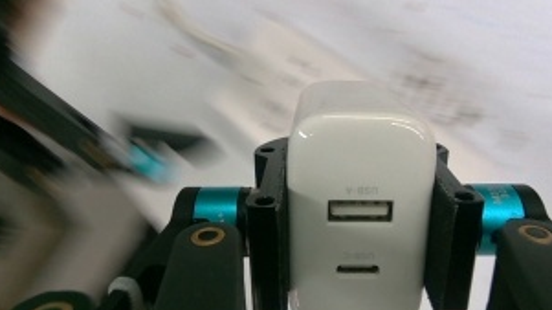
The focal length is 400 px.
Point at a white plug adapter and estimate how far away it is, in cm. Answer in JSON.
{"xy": [362, 143], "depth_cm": 8.0}
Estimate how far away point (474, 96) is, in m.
0.28
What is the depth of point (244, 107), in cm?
31.2
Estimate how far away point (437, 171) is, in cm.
9.2
